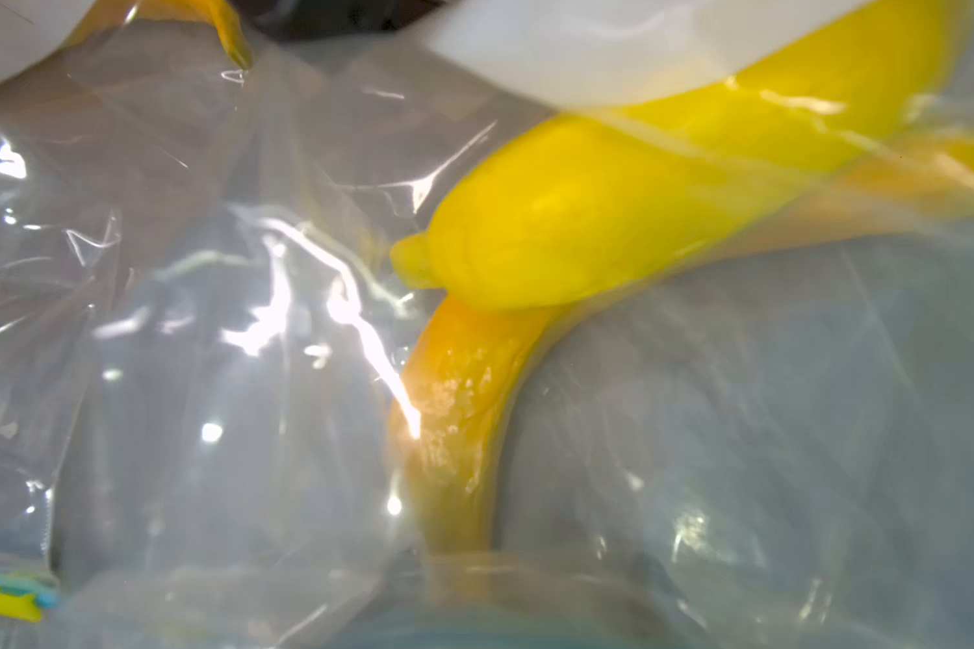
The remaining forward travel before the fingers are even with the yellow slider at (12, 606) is 9 millimetres.
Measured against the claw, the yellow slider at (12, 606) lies left.
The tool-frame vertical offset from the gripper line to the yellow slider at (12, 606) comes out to 26 millimetres down.
